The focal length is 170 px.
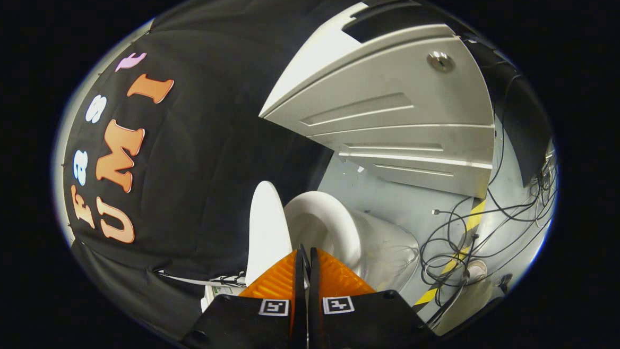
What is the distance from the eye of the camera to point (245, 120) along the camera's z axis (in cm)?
101.0

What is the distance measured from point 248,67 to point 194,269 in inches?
71.67

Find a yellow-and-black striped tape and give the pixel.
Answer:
[462,242]

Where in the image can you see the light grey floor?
[412, 202]

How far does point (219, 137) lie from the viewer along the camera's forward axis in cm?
94.3

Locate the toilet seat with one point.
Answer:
(327, 223)

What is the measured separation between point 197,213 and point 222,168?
15.68 inches

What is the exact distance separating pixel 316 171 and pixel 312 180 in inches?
3.41

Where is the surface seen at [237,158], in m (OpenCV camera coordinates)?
(-0.463, -0.125, 1.046)

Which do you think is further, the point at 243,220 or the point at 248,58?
the point at 243,220

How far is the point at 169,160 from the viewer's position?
776mm

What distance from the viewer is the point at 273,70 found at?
990 millimetres

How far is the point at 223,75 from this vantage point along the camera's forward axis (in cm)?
82.9

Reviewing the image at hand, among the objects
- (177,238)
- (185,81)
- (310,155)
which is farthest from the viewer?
(310,155)

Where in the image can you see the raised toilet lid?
(266, 229)

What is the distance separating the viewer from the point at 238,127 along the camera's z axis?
995 mm

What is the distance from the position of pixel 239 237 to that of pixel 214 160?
720 millimetres

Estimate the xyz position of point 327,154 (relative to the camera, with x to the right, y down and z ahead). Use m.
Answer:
(0.152, -0.199, 1.475)

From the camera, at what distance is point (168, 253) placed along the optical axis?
83.8 centimetres

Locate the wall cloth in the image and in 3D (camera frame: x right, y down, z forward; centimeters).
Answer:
(215, 144), at (-57.2, -21.9, 93.9)

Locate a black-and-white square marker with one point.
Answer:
(274, 307)

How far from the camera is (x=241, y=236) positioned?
1218mm

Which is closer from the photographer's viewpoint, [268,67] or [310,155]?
[268,67]
